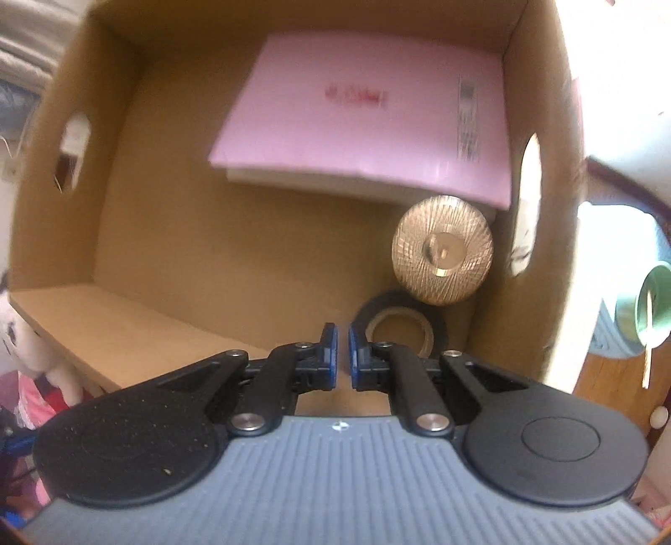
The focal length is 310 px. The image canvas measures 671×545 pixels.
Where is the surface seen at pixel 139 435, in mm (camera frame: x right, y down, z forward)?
(-42, 35, 49)

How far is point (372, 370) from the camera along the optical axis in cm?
9.8

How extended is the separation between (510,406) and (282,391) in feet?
0.185

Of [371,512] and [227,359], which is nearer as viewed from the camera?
[371,512]

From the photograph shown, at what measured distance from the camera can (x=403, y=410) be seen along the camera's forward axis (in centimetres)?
6.8

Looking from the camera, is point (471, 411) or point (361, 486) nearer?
point (361, 486)

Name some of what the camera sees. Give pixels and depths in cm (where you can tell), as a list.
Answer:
- round gold-topped jar [443, 250]
- green cup [654, 306]
- pink book [365, 113]: 19.3 cm
- black tape roll [403, 327]

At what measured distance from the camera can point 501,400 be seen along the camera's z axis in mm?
64

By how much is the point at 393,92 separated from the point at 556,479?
0.728 feet

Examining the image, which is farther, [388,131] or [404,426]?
[388,131]

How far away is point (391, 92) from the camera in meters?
0.192

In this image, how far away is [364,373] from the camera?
0.324 ft

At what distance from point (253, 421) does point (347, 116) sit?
19.2 centimetres

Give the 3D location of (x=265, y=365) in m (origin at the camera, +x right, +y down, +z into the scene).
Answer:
(-0.022, 0.029, 0.089)

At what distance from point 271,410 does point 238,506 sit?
28 mm

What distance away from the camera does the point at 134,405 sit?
0.191 feet

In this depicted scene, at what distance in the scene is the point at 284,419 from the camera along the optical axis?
0.208 ft

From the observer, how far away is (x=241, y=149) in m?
0.207
